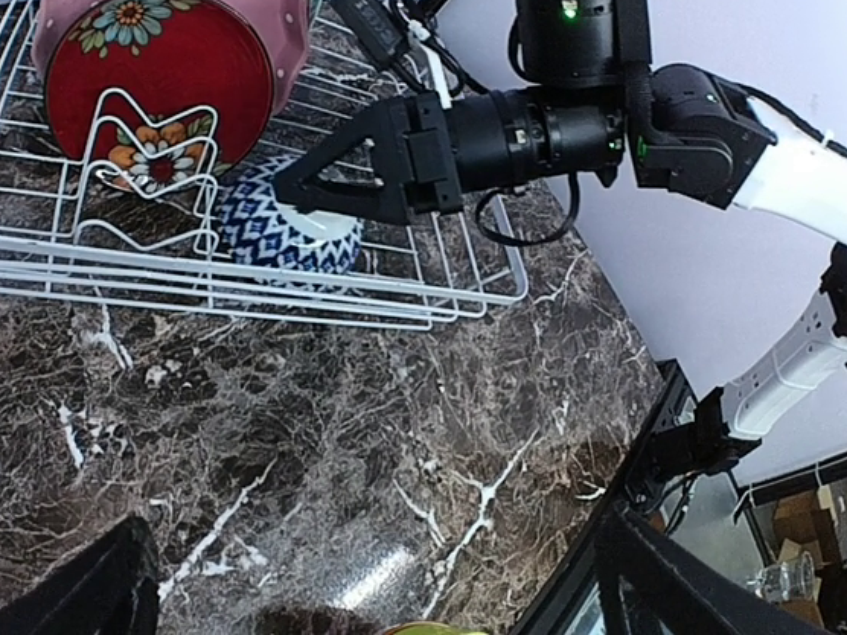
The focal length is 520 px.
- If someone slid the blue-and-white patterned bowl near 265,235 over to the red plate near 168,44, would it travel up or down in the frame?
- up
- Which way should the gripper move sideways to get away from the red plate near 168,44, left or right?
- right
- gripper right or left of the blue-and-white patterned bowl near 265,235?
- right
